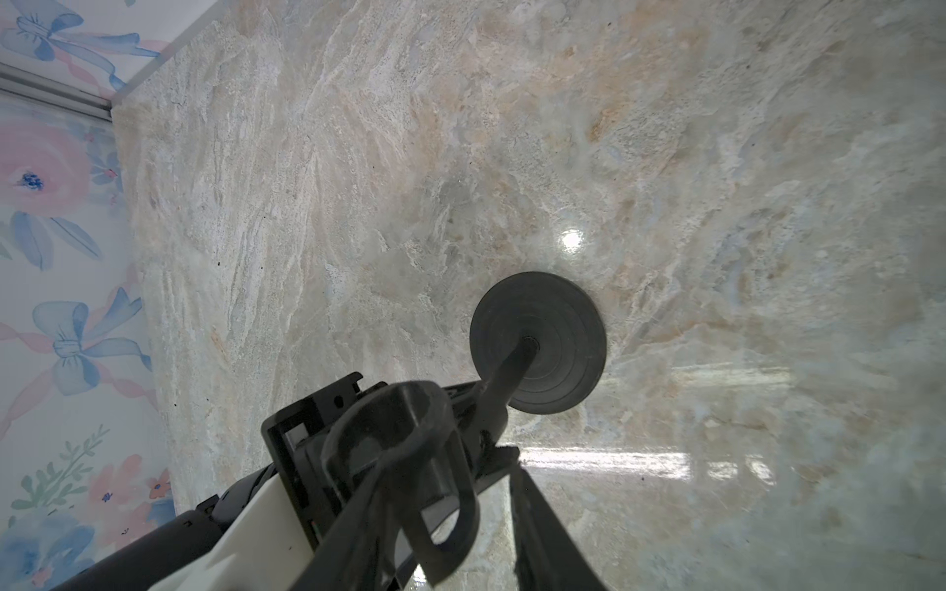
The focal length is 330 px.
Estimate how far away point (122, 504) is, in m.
0.568
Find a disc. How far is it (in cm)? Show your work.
Pixel: (537, 306)
Edge pixels: (488, 291), (590, 391)
Span in pixels = √((590 − 488)² + (391 − 291)²) = 143 px
Real span ≈ 11.6 cm
Distance = focal length × real span / span in pixels = 330 × 11.6 / 143 = 26.8 cm
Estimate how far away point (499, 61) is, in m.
0.289
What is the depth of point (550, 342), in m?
0.281
